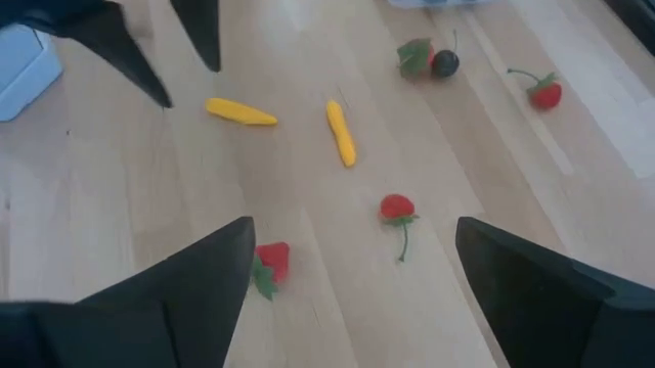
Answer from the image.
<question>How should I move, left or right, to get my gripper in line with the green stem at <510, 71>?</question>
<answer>right</answer>
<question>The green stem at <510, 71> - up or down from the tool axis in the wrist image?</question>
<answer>up</answer>
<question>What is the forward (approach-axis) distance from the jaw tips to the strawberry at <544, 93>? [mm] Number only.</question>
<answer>219</answer>
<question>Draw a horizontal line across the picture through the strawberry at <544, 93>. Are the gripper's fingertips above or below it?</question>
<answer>below</answer>
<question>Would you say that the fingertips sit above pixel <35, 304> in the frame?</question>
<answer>yes</answer>
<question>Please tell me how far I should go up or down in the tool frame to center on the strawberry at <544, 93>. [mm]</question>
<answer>26 up</answer>
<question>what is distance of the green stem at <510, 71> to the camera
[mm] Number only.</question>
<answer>328</answer>
